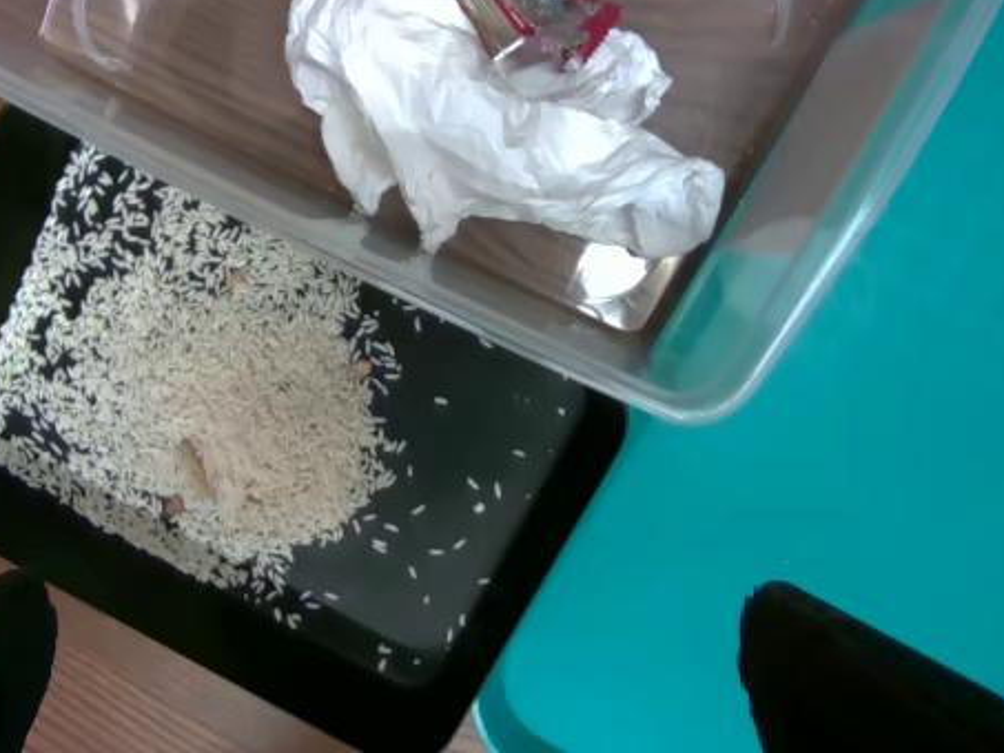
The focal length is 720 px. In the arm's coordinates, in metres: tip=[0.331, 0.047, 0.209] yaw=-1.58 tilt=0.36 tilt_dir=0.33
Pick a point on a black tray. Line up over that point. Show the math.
Black tray: at (391, 709)
Spot straight below the gripper: (462, 377)
Offset right in the image ≈ -0.028 m
Offset up in the image ≈ -0.150 m
Image right, in the arm's axes = (cos(yaw), sin(yaw)) = (cos(-1.58), sin(-1.58)) = (-0.009, -1.000)
Image up, in the arm's axes = (-sin(yaw), cos(yaw)) = (1.000, -0.009)
Move = offset right × image right + offset up × image up = -0.028 × (-0.009, -1.000) + (-0.150) × (1.000, -0.009) = (-0.150, 0.029) m
New position = tip + move = (0.331, 0.047) + (-0.150, 0.029) = (0.181, 0.076) m
Length of the move = √((-0.150)² + 0.029²) = 0.153 m
Lined up to begin with (within 0.02 m)? 0.153 ≥ 0.02, so no
